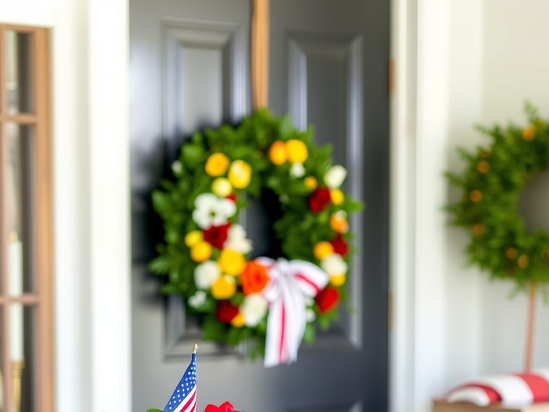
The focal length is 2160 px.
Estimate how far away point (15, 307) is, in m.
4.822
